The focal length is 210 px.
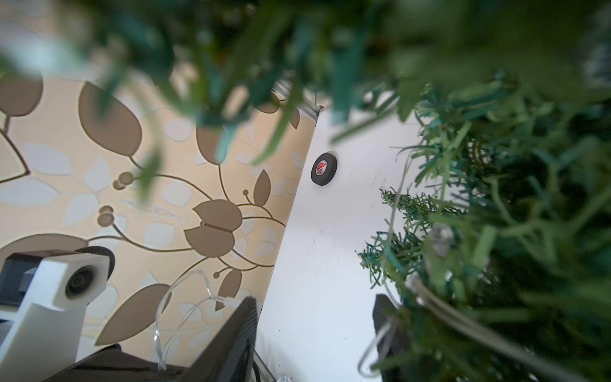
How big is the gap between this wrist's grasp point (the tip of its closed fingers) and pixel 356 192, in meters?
0.407

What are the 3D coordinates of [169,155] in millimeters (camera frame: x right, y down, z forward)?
(-367, -78, 557)

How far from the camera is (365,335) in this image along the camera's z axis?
0.259ft

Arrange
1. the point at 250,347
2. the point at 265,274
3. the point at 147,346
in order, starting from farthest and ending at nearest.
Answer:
the point at 265,274
the point at 147,346
the point at 250,347

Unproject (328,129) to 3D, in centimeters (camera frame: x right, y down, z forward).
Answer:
(5.8, -16.6, 66.0)

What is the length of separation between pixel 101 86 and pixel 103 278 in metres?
0.528

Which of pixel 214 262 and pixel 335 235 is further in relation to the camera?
pixel 214 262

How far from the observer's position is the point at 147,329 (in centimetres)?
52.8

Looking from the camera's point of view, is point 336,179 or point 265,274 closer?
point 336,179

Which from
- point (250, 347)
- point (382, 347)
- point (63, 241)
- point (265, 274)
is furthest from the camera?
point (265, 274)

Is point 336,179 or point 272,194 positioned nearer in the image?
point 336,179

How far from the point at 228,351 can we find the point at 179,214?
1.964 ft

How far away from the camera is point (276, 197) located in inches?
29.43

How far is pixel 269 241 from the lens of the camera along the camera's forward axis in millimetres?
730

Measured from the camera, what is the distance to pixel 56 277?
132 millimetres

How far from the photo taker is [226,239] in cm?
64.3

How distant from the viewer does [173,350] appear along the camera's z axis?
0.563 meters

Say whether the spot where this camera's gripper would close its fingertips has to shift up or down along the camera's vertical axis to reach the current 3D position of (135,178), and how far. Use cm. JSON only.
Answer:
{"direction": "up", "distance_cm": 7.0}

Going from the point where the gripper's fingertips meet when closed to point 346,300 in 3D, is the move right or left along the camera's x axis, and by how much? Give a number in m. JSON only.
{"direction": "right", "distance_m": 0.069}

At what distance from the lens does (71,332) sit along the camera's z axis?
14.9cm

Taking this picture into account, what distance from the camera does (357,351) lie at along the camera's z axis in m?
0.361

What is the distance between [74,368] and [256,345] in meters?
0.515

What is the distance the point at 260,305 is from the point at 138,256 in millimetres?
376

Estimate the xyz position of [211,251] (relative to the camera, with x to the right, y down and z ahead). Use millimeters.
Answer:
(-287, 172, 617)

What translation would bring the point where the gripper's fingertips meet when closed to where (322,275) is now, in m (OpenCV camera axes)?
(0.028, 0.133, 0.384)

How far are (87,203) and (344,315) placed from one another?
586 millimetres

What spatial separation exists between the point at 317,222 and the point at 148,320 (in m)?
0.476
